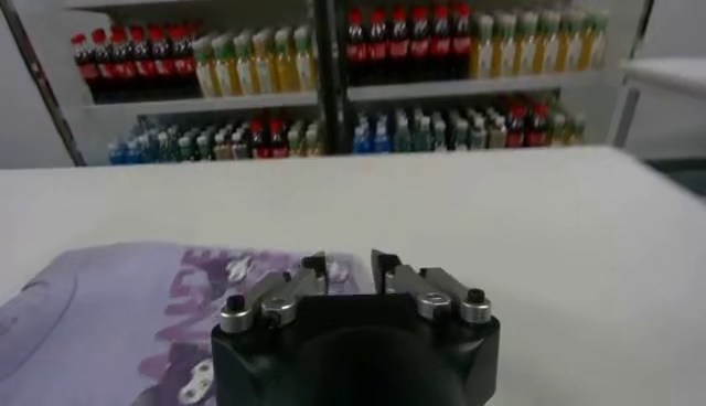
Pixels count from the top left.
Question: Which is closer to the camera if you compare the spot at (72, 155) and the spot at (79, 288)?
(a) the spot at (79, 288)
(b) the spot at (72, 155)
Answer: a

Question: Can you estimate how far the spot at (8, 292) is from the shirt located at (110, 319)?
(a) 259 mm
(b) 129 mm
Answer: b

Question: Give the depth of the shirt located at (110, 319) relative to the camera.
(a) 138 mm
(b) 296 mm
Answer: b

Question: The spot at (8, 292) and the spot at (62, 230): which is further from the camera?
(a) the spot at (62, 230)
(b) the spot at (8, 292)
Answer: a

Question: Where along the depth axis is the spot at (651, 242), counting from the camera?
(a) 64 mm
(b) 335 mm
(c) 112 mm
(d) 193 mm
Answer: b

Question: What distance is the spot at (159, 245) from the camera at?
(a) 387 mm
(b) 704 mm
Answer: a

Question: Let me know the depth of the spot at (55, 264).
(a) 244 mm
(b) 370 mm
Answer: b

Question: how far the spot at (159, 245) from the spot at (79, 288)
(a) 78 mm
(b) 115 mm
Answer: a

